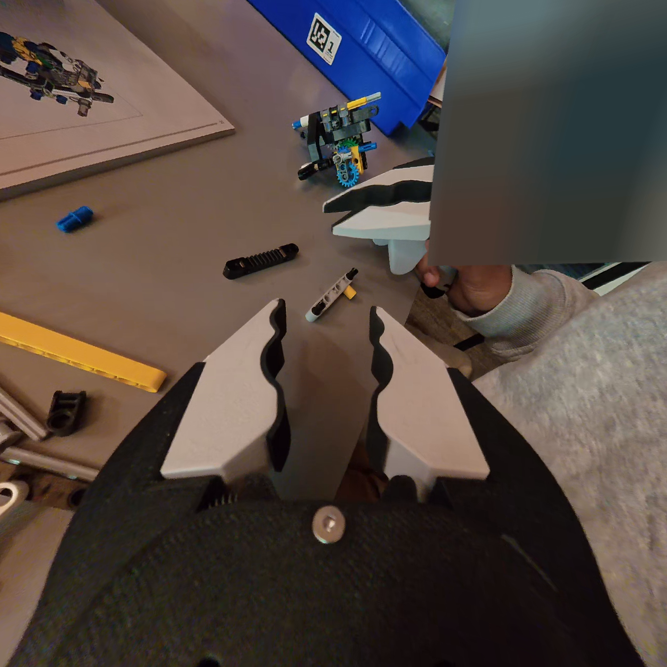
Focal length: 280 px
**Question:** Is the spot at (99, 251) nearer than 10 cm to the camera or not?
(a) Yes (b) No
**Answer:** (b)

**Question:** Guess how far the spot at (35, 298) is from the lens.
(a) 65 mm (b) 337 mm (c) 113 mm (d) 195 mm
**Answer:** (c)

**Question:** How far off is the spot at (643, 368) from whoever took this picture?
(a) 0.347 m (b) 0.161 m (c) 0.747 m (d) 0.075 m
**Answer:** (b)

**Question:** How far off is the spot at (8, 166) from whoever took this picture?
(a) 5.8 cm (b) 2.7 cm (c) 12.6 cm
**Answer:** (c)

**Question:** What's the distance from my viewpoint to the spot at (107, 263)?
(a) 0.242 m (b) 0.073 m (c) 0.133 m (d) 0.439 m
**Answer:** (c)

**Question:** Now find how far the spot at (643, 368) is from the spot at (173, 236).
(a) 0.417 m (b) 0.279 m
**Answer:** (b)

